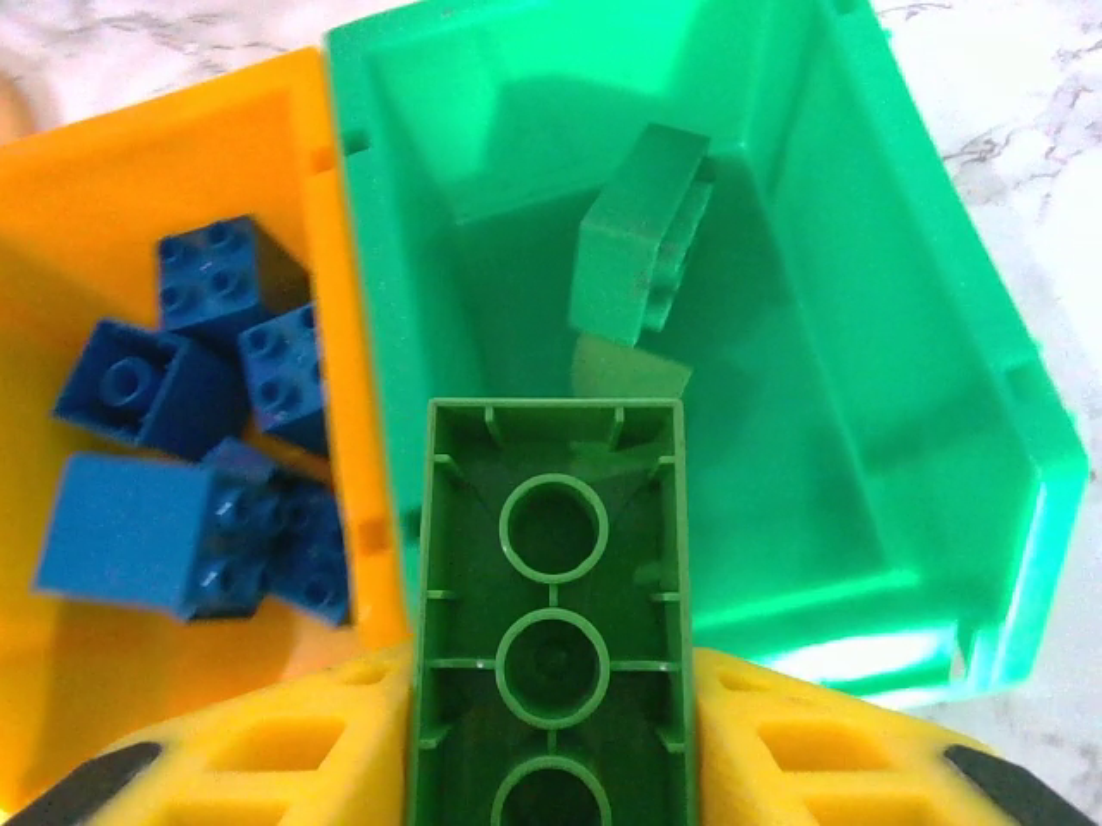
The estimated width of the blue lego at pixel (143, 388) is 0.032 meters.
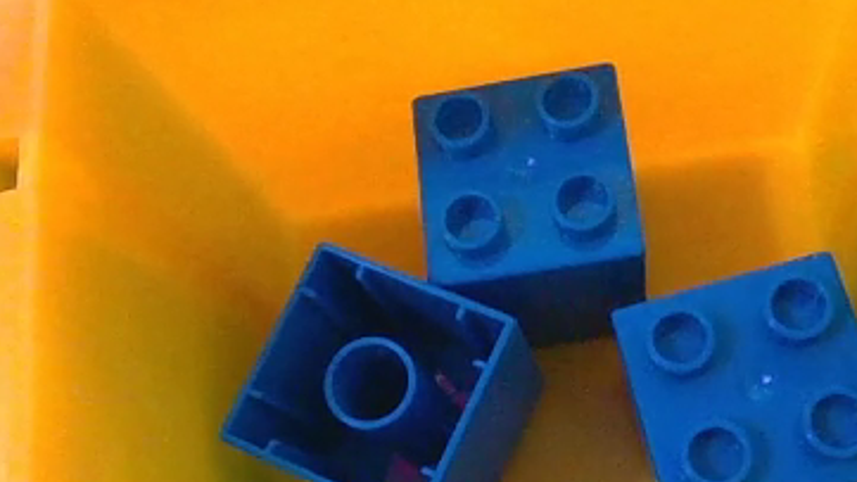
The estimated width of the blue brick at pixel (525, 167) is 0.030 meters.
